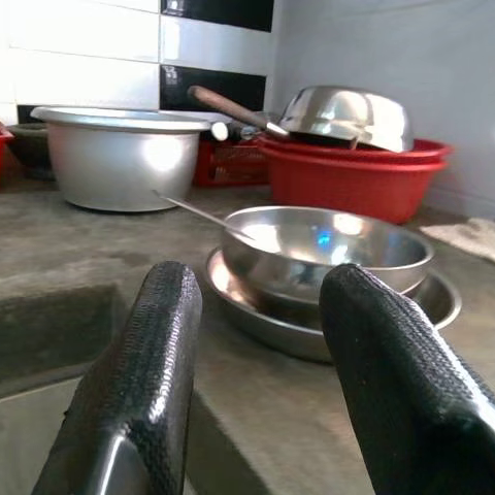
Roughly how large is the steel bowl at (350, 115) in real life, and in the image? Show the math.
True size ≈ 16.7 cm
Edges: (288, 105), (409, 125)
Apparent size = √((409 − 288)² + (125 − 105)²) = 123 px
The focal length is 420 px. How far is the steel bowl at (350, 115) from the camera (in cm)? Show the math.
Distance = focal length × true size ÷ apparent size = 420 × 16.7 ÷ 123 = 57.0 cm
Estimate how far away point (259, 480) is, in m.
0.185
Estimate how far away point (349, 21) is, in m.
0.809
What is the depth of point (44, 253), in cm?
40.7
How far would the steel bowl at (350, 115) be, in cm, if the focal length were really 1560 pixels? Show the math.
Distance = focal length × true size ÷ apparent size = 1560 × 16.7 ÷ 123 = 211.8 cm
